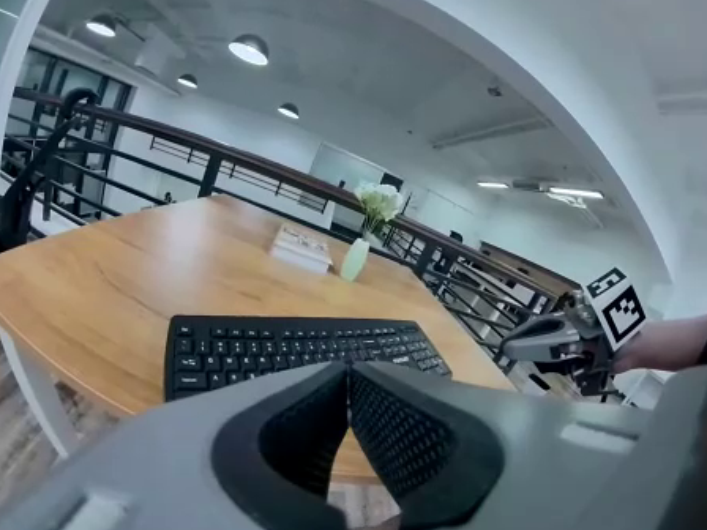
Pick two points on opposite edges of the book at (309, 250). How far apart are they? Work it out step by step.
Actual size ≈ 17.0 cm
Endpoints: (277, 238), (331, 259)
Size in the image = √((331 − 277)² + (259 − 238)²) = 58 px
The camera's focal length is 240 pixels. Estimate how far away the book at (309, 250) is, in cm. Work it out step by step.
Distance = focal length × actual size / size in the image = 240 × 17.0 / 58 = 70.3 cm
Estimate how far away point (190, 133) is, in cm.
104.9
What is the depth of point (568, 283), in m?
4.677
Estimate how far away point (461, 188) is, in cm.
658.5
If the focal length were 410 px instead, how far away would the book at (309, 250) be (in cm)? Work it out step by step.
Distance = focal length × actual size / size in the image = 410 × 17.0 / 58 = 120.2 cm
